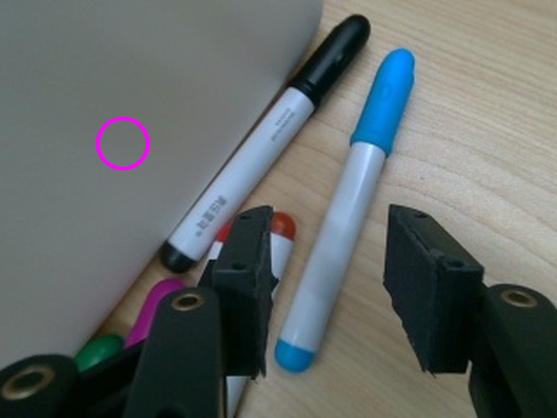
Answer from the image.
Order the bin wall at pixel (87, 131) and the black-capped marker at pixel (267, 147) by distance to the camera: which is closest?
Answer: The bin wall
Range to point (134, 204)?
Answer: 12.3cm
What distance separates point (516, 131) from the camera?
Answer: 15.2cm
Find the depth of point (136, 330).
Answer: 14.0cm
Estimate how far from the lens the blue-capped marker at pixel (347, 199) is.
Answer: 14.2cm
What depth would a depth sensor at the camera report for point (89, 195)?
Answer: 10.4cm
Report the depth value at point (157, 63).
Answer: 9.5cm
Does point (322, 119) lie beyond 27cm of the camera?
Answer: Nope
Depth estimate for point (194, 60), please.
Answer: 10.5cm
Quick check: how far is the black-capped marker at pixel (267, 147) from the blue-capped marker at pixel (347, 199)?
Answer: 3.9cm
